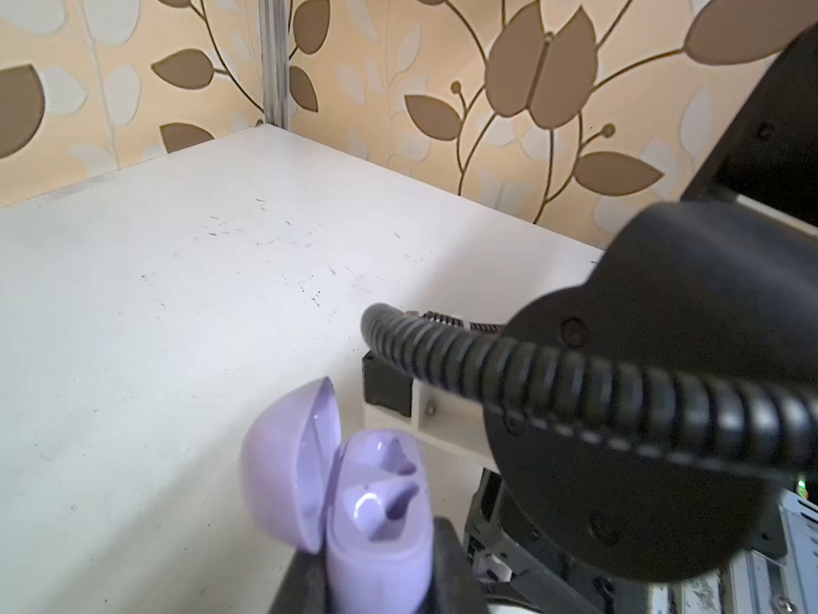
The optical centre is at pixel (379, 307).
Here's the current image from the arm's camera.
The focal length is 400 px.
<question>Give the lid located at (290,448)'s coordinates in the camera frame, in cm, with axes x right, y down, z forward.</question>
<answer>(-1.8, 2.6, 8.0)</answer>
